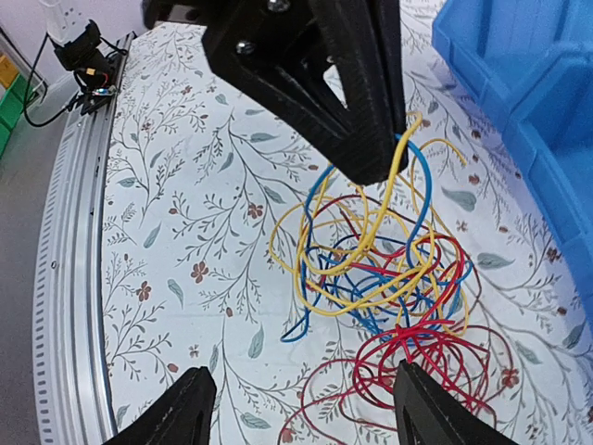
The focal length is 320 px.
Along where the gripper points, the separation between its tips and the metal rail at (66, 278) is 0.18 metres.
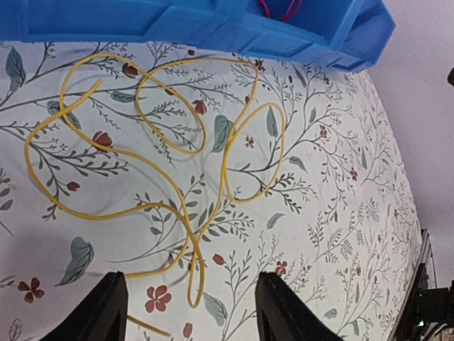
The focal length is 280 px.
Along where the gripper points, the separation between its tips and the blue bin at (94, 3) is 0.07 metres.
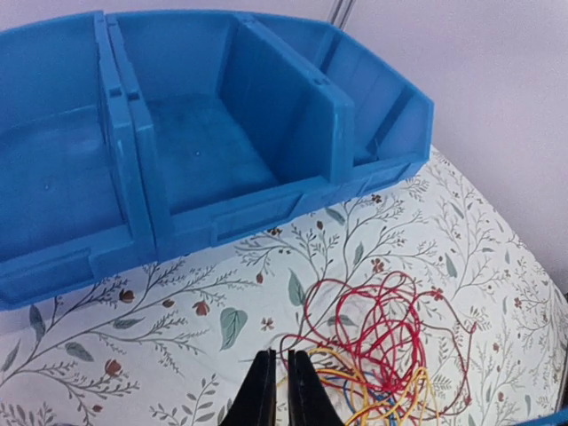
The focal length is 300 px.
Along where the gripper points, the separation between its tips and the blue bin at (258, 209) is 0.13 metres.
